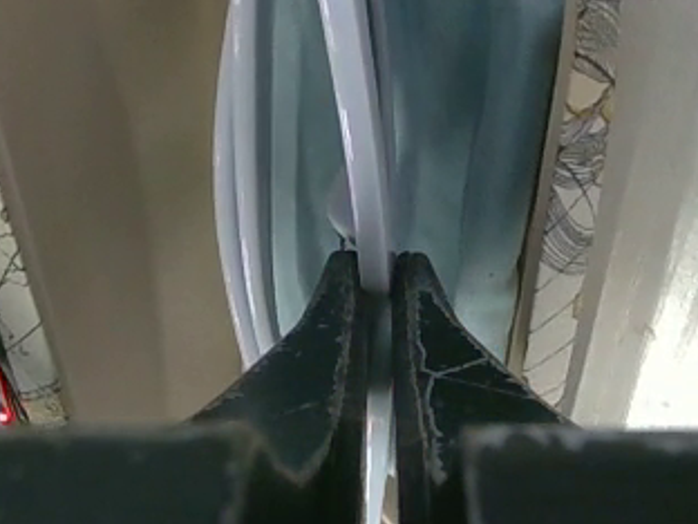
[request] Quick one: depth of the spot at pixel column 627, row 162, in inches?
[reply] 5.2
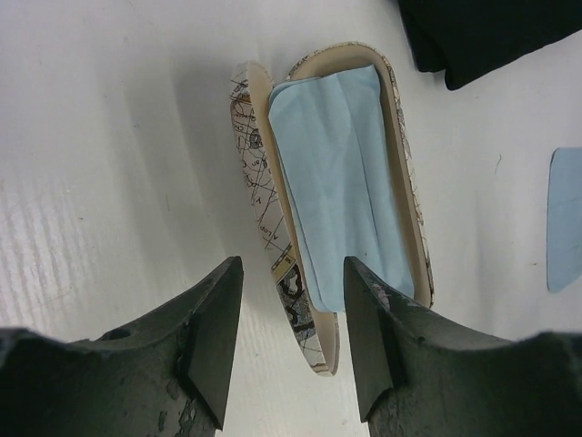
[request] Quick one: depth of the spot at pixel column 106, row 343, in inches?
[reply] 2.5
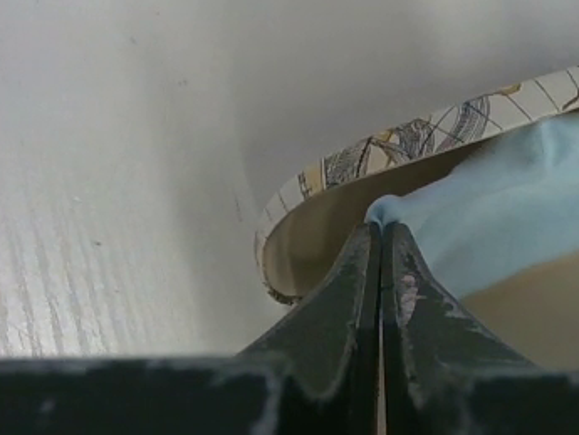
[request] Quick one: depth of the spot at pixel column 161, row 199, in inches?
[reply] 7.6
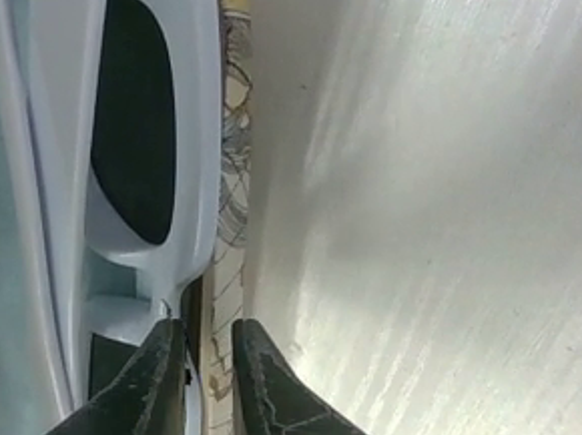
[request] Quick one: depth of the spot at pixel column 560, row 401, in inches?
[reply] 5.8
